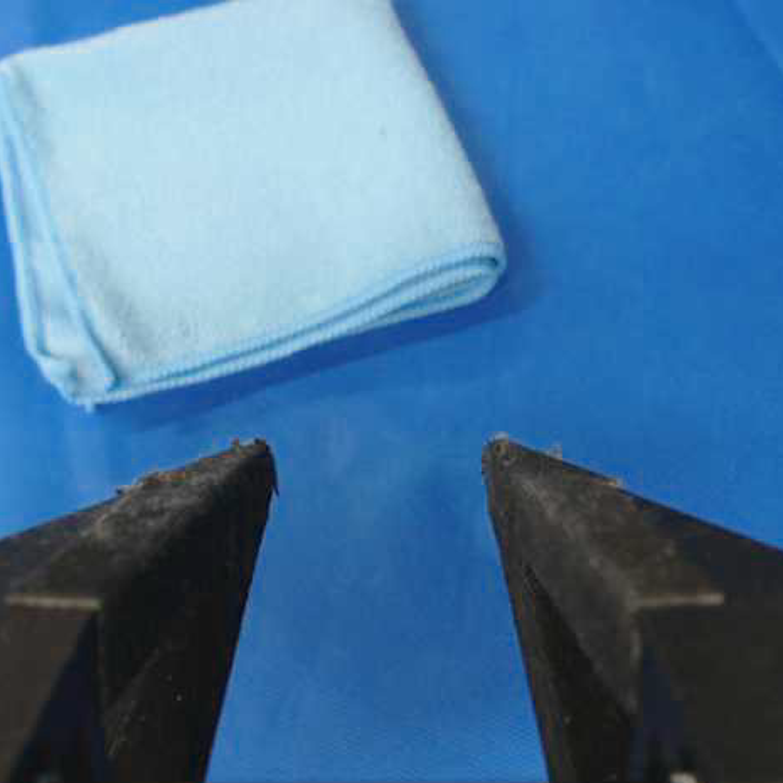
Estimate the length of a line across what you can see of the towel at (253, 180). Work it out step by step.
True size ≈ 15.0 cm
Endpoints: (10, 241), (453, 131)
Size in pixels = √((453 − 10)² + (241 − 131)²) = 456 px
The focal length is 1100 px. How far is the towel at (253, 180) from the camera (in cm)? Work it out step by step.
Depth = focal length × true size / size in pixels = 1100 × 15.0 / 456 = 36.2 cm
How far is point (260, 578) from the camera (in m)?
0.30
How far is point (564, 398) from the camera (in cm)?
32.7
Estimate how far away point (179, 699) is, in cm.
12.0
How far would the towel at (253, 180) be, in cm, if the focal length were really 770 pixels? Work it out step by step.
Depth = focal length × true size / size in pixels = 770 × 15.0 / 456 = 25.3 cm
